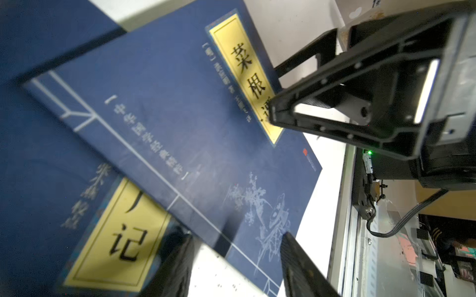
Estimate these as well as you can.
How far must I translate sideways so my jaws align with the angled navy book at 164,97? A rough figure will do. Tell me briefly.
4 cm to the left, more or less.
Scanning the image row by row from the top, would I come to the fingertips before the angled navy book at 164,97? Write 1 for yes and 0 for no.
0.
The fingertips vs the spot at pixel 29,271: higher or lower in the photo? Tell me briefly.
The fingertips are higher in the photo.
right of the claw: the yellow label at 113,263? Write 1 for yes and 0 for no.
0
